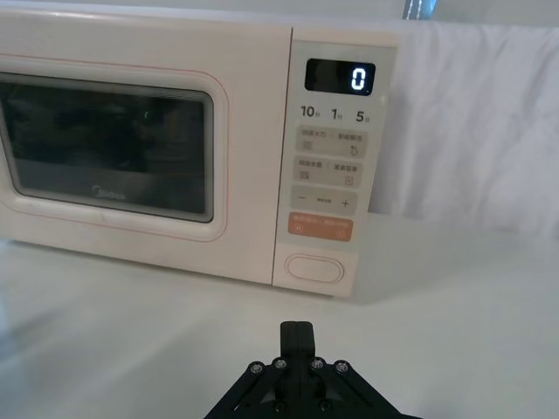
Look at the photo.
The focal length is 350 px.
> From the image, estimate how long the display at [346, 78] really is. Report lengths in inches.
2.0 inches
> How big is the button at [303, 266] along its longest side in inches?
2.2 inches
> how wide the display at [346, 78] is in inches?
0.9 inches
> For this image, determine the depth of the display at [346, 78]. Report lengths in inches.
10.4 inches
